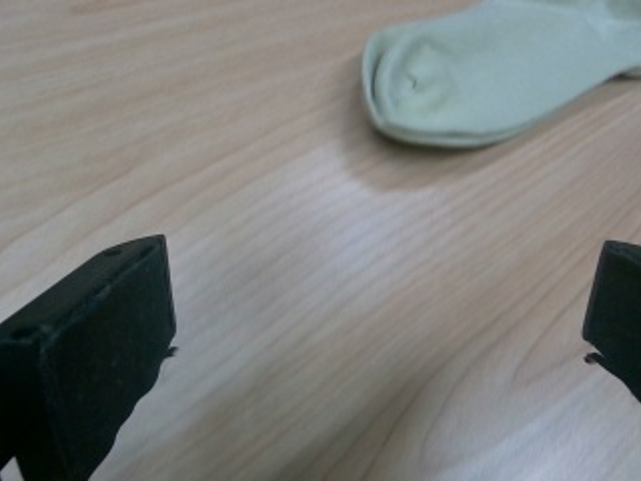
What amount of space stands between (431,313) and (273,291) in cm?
5.2

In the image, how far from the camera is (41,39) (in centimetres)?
18.5

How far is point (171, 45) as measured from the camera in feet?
0.627

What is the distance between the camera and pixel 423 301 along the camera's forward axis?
14.3cm

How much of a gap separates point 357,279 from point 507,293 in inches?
2.08

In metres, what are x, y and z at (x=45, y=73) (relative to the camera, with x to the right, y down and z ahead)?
(-0.109, -0.066, 0.176)

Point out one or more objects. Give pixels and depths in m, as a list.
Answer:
- sock (515, 69): 0.198 m

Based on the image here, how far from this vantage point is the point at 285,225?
15.2 cm

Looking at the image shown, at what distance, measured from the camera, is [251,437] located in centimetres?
11.8

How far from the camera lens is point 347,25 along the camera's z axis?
0.212 metres

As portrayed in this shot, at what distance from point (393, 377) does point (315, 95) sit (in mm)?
119

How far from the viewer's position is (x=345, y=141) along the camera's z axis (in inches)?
6.86

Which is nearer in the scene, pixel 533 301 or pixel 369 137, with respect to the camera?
pixel 533 301

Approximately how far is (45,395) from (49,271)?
0.300 ft

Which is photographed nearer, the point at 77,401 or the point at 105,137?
the point at 77,401

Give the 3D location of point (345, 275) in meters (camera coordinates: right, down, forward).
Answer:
(0.009, 0.012, 0.145)

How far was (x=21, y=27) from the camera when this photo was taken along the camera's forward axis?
187 mm

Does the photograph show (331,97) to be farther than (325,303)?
Yes
